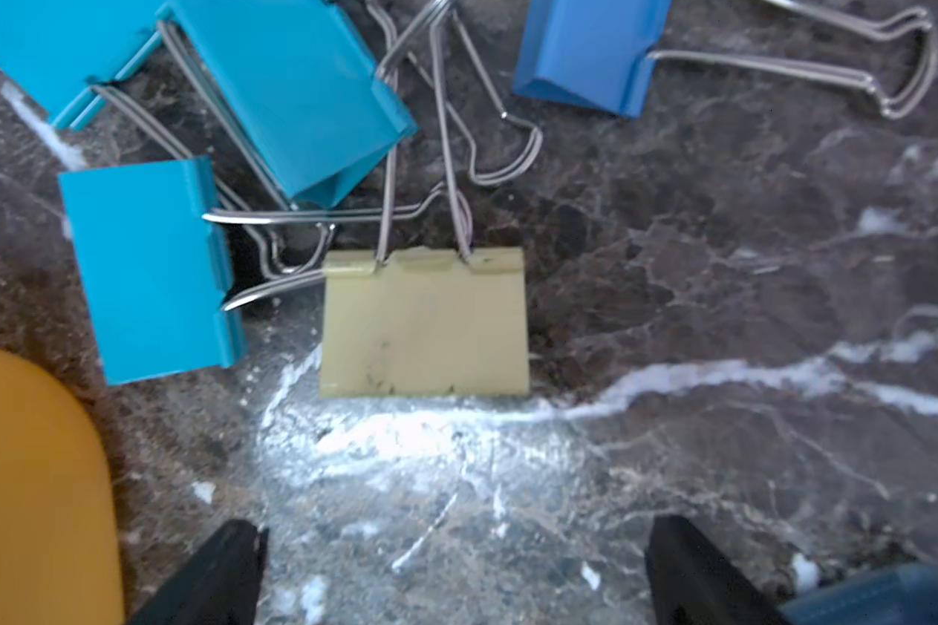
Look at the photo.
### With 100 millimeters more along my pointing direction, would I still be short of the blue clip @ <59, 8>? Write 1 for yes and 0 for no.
0

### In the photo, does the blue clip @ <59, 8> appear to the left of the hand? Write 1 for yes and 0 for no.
1

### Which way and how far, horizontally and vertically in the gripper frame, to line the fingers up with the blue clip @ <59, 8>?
93 millimeters left, 86 millimeters up

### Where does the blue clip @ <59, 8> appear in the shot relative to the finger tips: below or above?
above

